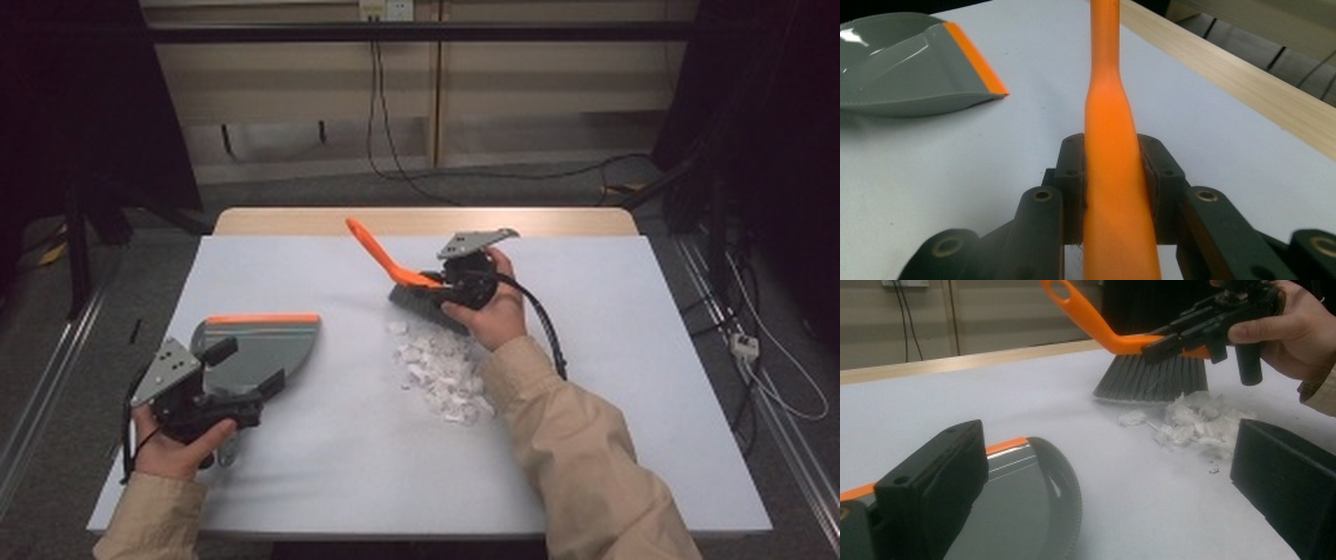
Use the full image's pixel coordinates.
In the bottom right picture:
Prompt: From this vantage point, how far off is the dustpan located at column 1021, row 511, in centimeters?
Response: 19.9 centimeters.

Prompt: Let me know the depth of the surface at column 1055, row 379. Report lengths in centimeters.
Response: 38.1 centimeters.

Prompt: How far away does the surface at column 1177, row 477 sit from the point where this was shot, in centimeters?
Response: 24.9 centimeters.

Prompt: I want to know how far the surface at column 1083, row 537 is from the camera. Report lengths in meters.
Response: 0.190 meters.

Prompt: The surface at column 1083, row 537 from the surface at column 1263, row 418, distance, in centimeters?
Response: 29.2 centimeters.

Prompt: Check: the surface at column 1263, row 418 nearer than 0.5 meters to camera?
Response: Yes.

